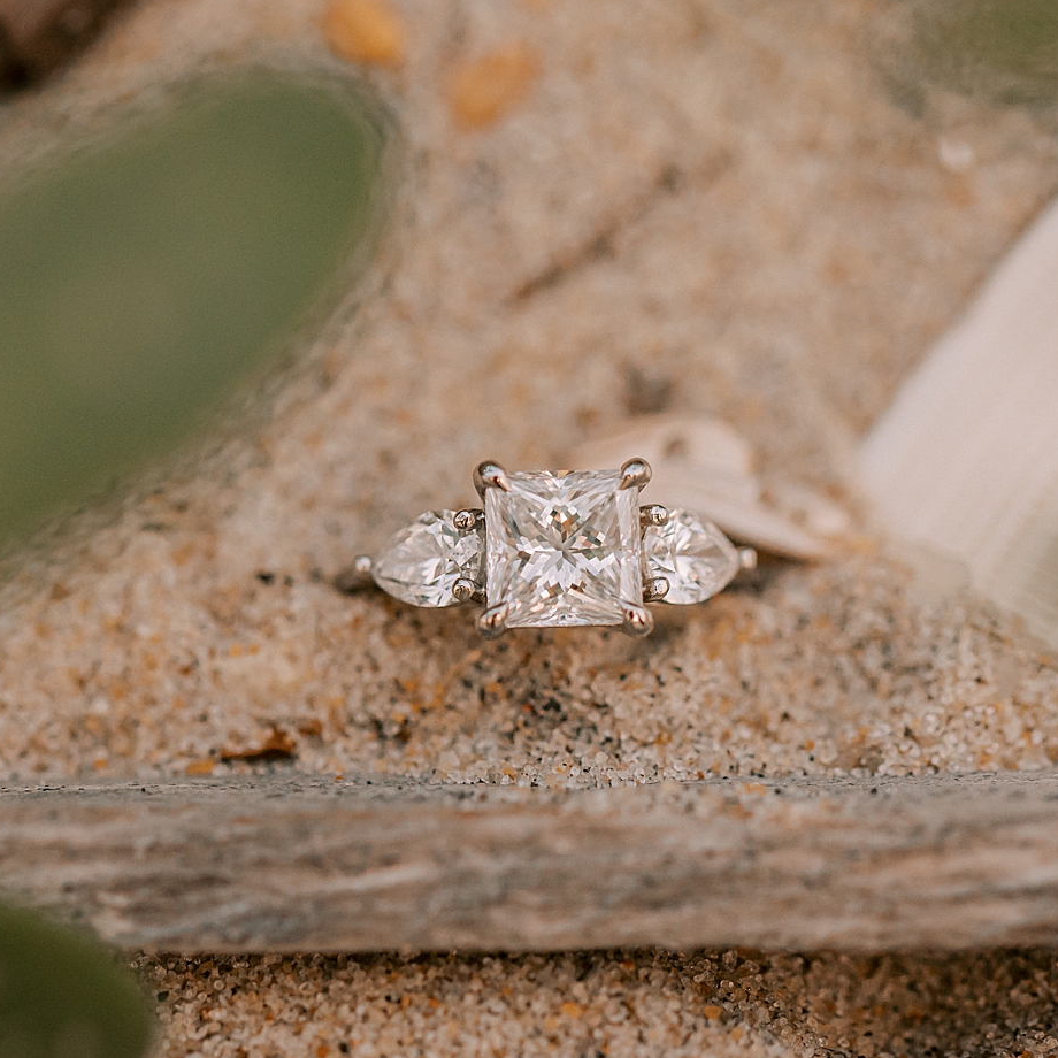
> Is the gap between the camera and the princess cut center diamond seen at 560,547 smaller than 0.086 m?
yes
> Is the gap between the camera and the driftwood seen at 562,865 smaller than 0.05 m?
no
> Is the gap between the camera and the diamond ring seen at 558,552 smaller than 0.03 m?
no
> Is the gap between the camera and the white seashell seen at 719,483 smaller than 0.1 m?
yes
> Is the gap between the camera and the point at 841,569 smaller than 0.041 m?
no
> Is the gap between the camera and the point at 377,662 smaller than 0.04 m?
no
